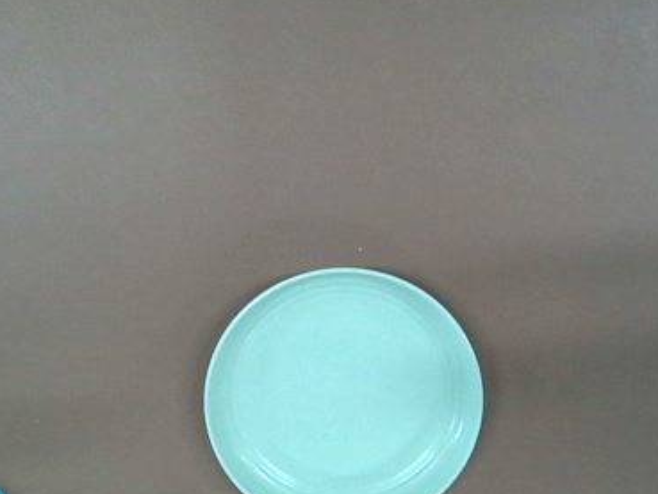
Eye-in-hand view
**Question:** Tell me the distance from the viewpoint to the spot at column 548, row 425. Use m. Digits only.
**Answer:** 0.509

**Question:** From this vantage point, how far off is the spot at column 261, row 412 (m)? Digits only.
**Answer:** 0.506

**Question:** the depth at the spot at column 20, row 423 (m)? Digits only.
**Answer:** 0.514

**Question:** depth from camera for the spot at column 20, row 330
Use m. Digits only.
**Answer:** 0.504

